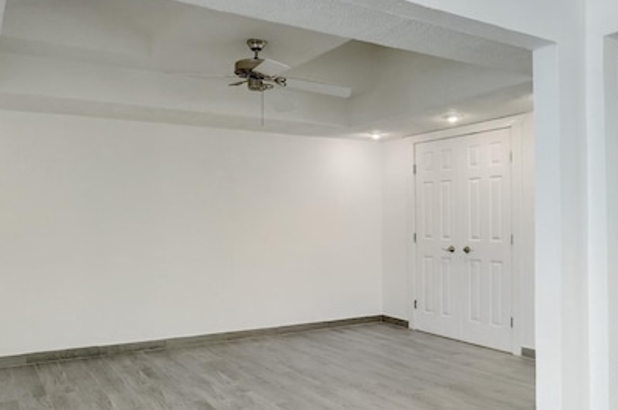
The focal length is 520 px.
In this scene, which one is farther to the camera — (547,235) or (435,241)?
(435,241)

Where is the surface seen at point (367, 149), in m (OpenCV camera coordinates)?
(0.76, -0.73, 7.01)

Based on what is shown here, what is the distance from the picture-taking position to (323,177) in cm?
664

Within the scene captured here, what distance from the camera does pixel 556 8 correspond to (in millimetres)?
2711

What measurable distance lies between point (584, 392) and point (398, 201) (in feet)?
13.8

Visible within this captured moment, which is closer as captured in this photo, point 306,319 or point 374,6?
point 374,6

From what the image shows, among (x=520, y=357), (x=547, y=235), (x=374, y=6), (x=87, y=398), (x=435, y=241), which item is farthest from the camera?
(x=435, y=241)

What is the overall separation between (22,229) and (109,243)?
811 mm

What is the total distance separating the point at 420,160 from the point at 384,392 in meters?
3.24

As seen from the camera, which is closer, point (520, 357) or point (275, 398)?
point (275, 398)

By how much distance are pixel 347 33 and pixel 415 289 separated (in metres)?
4.37

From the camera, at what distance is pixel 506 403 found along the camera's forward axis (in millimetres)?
3877

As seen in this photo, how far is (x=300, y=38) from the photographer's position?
158 inches

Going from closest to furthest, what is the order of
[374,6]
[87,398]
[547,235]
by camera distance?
[374,6]
[547,235]
[87,398]

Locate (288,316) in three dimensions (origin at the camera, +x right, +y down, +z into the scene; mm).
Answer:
(-263, 1347, 6314)

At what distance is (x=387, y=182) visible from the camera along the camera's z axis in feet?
23.0

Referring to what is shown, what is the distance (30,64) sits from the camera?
4227 millimetres

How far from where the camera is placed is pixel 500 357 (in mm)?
5212

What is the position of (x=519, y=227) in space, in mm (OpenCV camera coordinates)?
(2091, 229, 5368)

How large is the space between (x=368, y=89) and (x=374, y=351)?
2832 millimetres

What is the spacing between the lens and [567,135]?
2.72m

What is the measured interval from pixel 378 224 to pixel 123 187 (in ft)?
11.1

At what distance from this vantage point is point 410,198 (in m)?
6.65
